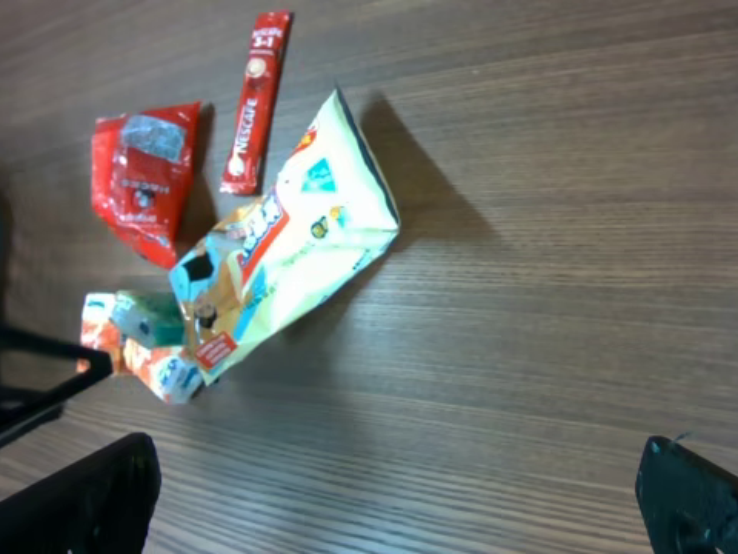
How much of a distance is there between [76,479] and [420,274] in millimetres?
288

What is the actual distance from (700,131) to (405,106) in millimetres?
192

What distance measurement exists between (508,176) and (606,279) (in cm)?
9.2

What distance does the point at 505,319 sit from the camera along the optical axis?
0.321 metres

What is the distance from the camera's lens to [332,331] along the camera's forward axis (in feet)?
1.244

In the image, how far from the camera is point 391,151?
36.8 cm

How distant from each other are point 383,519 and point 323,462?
6.0cm

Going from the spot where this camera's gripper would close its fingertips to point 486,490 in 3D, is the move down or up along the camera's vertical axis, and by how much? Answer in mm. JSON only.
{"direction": "down", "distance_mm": 103}

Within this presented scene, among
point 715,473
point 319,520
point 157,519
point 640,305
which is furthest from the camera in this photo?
point 157,519

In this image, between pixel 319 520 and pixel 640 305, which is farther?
pixel 319 520

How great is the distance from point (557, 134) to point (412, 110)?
106 millimetres

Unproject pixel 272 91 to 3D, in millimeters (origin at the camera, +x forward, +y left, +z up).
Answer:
(418, 79, 154)

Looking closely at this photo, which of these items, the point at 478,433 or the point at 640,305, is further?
the point at 478,433

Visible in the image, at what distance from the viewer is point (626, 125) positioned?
0.971 feet

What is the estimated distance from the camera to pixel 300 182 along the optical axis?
33.2 cm

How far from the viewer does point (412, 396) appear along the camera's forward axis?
13.62 inches

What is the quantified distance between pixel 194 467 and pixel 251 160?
262 millimetres

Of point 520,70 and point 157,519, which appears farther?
point 157,519

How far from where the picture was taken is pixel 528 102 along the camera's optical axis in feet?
1.064

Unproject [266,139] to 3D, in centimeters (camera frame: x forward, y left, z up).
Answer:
(42.1, 8.5, 11.5)

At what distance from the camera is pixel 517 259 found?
0.320 m

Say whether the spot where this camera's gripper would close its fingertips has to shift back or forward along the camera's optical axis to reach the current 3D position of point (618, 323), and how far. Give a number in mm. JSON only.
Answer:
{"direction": "forward", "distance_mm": 195}

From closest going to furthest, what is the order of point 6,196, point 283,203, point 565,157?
point 565,157
point 283,203
point 6,196

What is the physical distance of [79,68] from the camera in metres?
0.545

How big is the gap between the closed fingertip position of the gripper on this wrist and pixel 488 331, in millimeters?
242

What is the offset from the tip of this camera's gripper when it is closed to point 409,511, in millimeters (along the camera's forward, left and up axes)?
(246, -23, -127)

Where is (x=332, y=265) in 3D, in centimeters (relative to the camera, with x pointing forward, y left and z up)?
(34.9, 2.4, 0.8)
